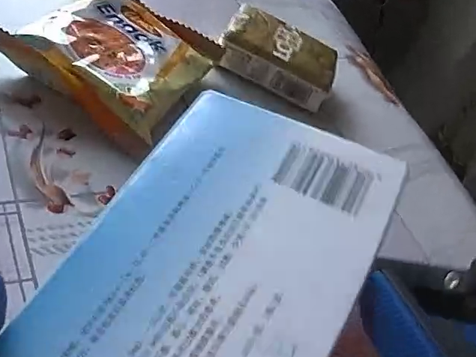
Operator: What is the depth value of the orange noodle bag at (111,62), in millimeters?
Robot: Depth: 220 mm.
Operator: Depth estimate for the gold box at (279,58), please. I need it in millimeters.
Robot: I'd estimate 273 mm.
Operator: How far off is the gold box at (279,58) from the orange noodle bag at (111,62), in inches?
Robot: It comes to 4.3 in.
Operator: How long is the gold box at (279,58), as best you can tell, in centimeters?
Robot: My estimate is 7.5 cm.
